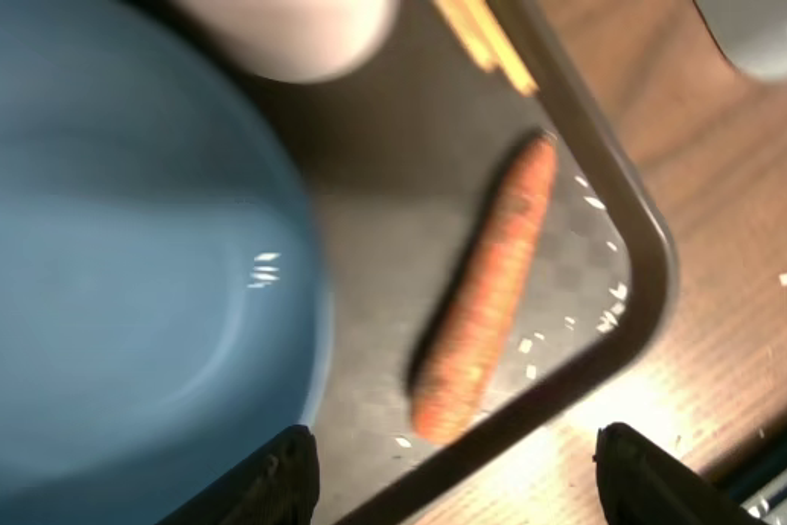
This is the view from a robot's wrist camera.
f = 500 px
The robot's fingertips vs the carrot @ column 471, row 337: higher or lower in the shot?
Lower
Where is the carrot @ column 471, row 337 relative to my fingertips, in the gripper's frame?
0.3 inches right, then 1.4 inches down, then 3.6 inches forward
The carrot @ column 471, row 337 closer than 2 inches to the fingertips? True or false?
False
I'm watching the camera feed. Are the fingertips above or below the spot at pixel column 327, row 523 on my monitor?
Above
